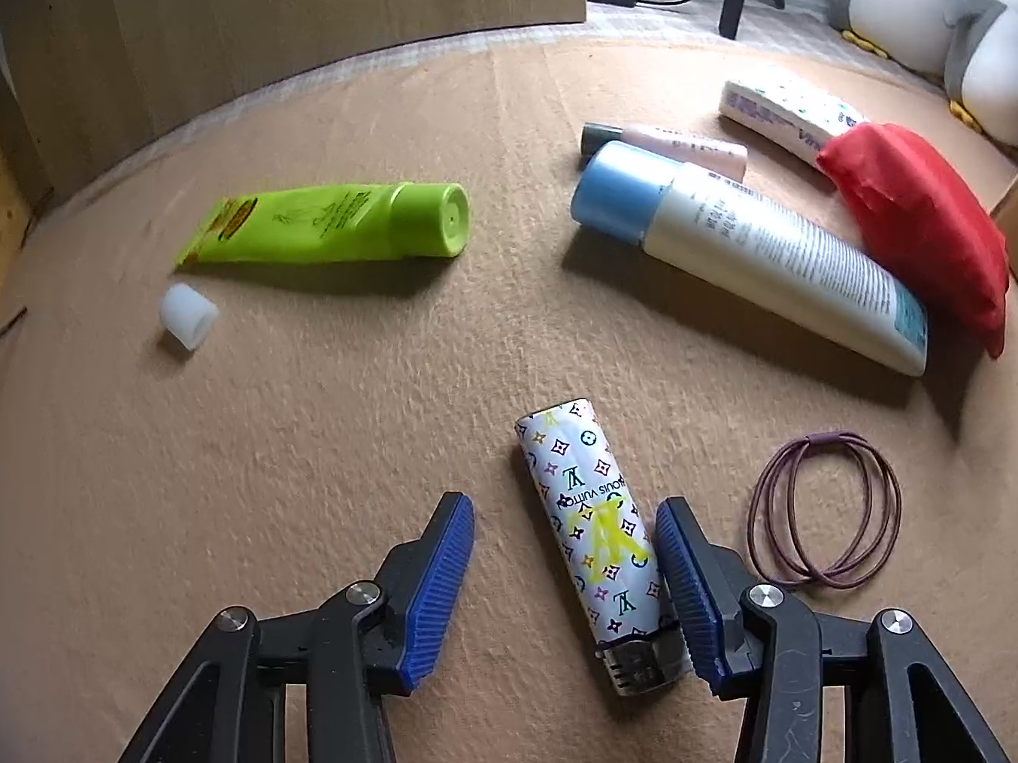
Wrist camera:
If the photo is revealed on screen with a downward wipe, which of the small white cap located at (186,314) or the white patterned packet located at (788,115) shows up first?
The white patterned packet

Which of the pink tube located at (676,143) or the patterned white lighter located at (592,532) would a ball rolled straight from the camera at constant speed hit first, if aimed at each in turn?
The patterned white lighter

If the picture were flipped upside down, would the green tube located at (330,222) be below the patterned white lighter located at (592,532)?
Yes

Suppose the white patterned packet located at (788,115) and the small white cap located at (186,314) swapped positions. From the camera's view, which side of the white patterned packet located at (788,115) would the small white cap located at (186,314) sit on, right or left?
Right

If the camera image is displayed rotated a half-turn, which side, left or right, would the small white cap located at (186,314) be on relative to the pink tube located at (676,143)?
Right

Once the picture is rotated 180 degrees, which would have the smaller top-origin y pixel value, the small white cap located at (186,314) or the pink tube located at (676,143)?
The small white cap

